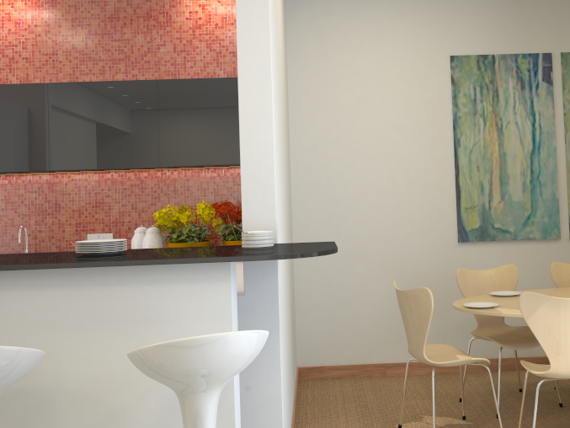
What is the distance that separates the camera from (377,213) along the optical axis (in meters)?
5.93

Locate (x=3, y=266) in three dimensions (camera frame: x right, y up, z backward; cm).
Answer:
(-100, -18, -277)

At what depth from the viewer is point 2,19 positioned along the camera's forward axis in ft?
19.7

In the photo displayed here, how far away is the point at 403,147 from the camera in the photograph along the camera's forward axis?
19.4 feet

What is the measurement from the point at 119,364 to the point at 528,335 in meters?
3.08

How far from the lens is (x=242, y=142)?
347 cm

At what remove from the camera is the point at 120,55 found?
598cm

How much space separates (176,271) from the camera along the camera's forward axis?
286 centimetres

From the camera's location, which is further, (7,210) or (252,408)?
(7,210)

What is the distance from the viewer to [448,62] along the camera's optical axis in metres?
5.88

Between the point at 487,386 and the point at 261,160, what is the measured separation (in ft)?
9.78

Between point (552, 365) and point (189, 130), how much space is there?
3.10 m

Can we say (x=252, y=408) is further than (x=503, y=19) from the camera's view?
No

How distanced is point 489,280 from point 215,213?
6.75 ft

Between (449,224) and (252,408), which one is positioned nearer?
(252,408)

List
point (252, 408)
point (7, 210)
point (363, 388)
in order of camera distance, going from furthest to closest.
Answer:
point (7, 210), point (363, 388), point (252, 408)

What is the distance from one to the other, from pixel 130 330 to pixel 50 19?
3.92 metres

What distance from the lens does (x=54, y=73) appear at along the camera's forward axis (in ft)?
19.7

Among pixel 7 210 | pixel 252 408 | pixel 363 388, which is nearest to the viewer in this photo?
pixel 252 408

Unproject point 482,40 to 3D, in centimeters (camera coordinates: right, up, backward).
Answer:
(160, 140, -586)

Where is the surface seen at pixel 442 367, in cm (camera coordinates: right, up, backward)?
(125, -122, -592)

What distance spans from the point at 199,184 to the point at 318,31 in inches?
61.2

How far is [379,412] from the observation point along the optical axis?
196 inches
